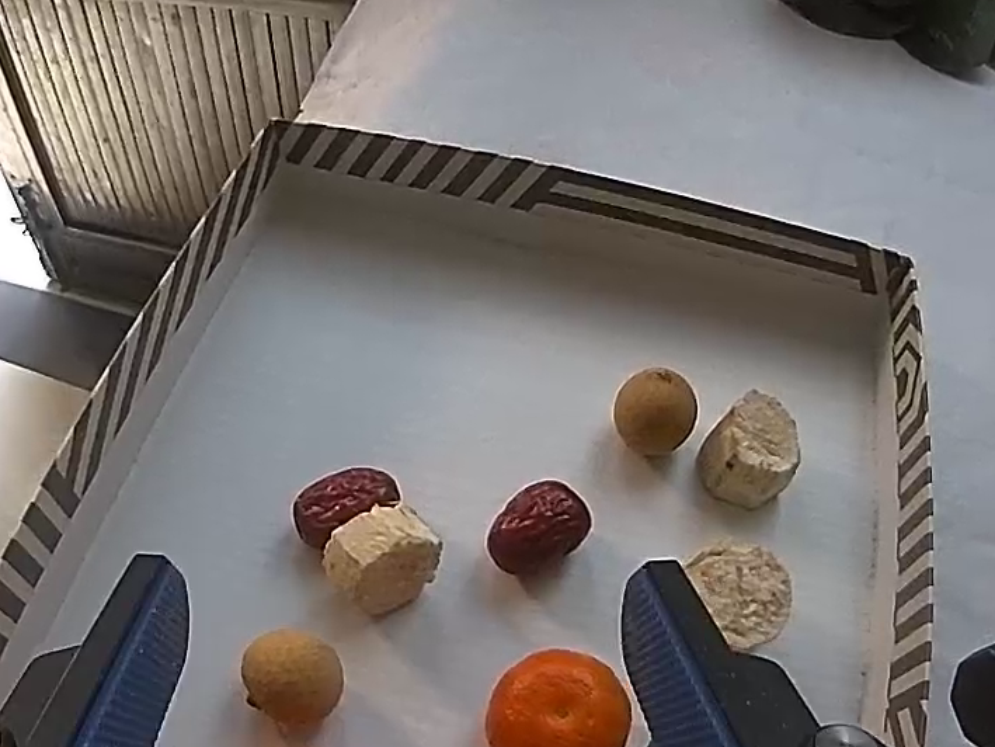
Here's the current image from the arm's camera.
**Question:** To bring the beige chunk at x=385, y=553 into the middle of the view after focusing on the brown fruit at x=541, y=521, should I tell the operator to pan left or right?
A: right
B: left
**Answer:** B

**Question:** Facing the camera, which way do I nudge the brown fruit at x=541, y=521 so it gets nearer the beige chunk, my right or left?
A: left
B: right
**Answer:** B

